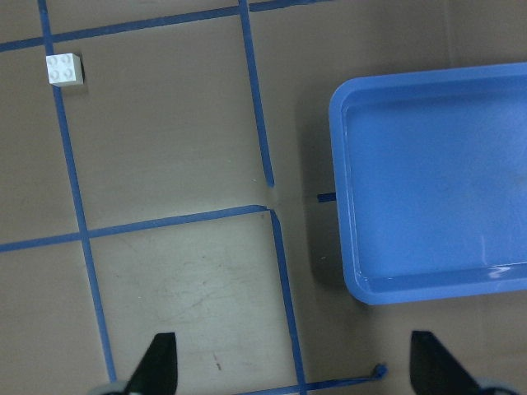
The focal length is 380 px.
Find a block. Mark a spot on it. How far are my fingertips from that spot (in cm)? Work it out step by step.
Where the fingertips would meet: pixel (295, 335), depth ≈ 16.0 cm
Block: pixel (64, 70), depth ≈ 44.5 cm
Forward = object depth - fingertip depth = 44.5 - 16.0 = 28.5 cm
Right of the fingertips ≈ -24.7 cm
Down from the fingertips ≈ -20.8 cm
Straight-line distance = √(forward² + right² + down²) = √(28.5² + (-24.7)² + (-20.8)²) = 43.1 cm
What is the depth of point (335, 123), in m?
0.435
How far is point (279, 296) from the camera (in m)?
0.484
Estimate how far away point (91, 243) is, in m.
0.480
